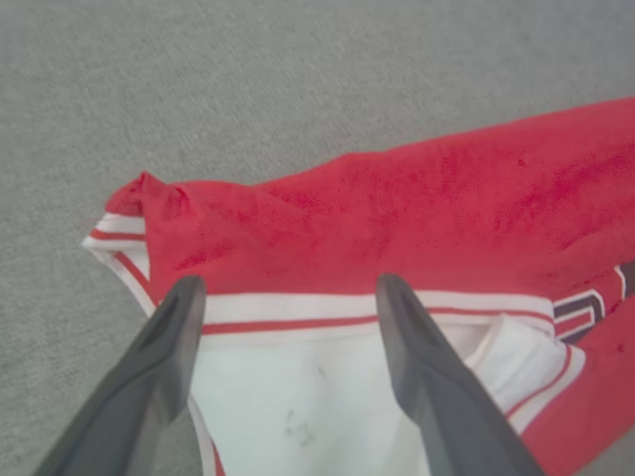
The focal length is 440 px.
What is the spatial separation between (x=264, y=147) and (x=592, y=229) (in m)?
0.179

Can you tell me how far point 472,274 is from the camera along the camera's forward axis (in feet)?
0.672

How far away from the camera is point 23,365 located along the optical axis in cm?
15.9

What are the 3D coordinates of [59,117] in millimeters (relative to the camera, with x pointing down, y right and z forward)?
(-60, -128, 215)

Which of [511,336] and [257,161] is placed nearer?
[511,336]

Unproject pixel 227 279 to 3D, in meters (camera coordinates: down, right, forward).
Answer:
(0.016, -0.034, 0.167)

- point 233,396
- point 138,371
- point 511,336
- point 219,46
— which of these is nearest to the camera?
point 138,371

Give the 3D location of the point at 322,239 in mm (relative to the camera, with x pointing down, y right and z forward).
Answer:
(0, 2, 190)

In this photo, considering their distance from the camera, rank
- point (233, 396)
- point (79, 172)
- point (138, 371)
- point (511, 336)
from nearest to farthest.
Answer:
point (138, 371) < point (233, 396) < point (511, 336) < point (79, 172)

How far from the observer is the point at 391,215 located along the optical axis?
0.681 ft

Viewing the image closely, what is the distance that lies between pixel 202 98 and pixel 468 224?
0.501 ft

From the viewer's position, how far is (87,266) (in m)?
0.181

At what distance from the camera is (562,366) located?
181 mm

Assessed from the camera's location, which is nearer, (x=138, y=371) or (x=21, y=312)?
(x=138, y=371)

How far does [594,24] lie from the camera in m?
0.337

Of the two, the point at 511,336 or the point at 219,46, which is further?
the point at 219,46

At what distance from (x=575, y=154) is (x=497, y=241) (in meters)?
0.080

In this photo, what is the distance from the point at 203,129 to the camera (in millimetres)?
225

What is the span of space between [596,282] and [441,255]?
84mm

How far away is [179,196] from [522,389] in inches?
6.16

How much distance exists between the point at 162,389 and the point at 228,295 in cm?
9.0

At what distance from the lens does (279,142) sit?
22.8cm

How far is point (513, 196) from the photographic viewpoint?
228 mm
